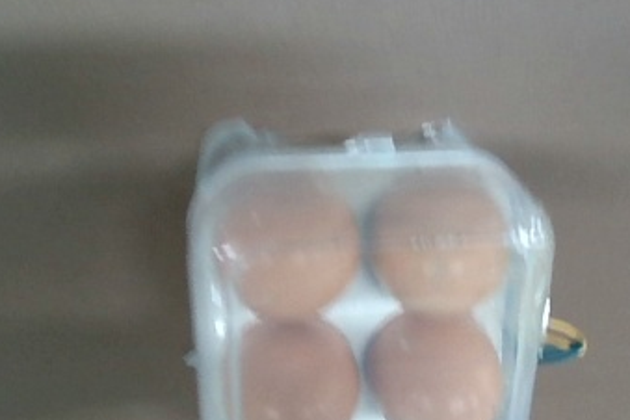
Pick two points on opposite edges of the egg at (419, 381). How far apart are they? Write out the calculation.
Real size ≈ 4.0 cm
Opposite edges: (372, 381), (502, 381)
Size in the image = 502 - 372 = 130 px
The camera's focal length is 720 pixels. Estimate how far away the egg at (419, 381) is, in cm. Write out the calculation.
Depth = focal length * real size / size in the image = 720 * 4.0 / 130 = 22.2 cm
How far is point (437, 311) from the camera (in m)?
0.214
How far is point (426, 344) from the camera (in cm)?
22.0
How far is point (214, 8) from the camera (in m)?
0.222
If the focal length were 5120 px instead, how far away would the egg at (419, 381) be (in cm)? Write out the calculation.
Depth = focal length * real size / size in the image = 5120 * 4.0 / 130 = 157.5 cm
